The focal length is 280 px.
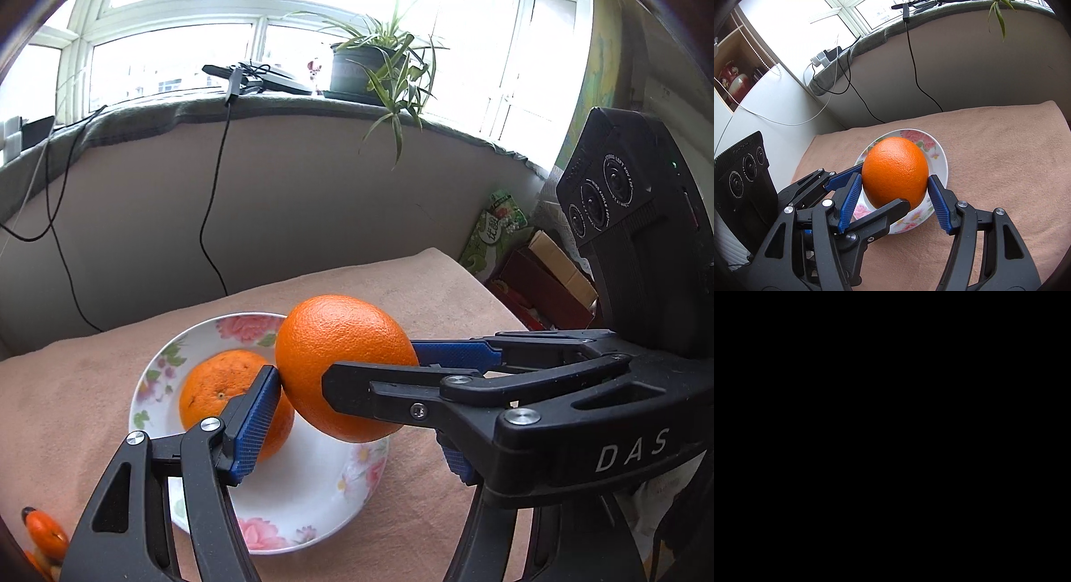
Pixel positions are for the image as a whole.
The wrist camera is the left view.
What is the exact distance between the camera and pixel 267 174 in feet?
1.11

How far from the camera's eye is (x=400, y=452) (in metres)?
0.18

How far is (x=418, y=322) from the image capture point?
292 millimetres

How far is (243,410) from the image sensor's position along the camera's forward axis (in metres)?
0.08

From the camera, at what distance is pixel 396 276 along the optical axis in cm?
34.7

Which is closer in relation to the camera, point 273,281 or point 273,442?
point 273,442

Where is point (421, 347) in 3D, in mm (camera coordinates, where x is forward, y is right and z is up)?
(142, 37, -26)

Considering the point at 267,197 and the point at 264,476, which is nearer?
the point at 264,476

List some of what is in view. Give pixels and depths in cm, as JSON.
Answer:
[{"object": "floral plate", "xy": [313, 506], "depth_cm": 12.9}]

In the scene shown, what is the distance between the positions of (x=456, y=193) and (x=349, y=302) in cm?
58.8

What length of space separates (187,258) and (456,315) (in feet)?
1.22

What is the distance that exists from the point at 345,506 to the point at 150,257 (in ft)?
1.22

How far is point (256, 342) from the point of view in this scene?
0.21 metres

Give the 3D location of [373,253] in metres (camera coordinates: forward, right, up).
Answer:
(0.572, 0.048, 0.093)

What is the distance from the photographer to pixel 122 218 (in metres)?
0.25

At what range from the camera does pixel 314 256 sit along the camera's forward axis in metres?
0.48

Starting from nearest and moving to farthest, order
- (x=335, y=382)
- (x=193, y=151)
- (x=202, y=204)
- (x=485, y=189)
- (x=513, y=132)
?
(x=335, y=382), (x=193, y=151), (x=202, y=204), (x=485, y=189), (x=513, y=132)

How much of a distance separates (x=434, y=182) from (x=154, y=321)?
1.814ft
